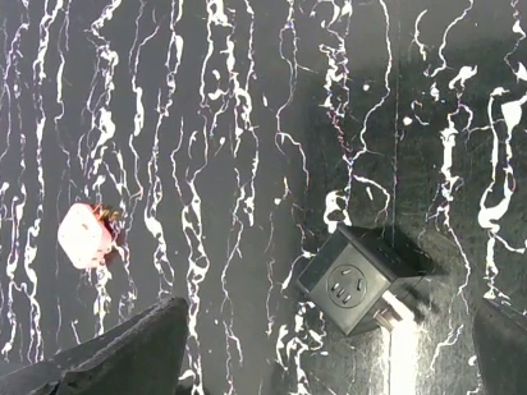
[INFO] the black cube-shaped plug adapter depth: 352 millimetres
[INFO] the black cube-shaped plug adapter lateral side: right
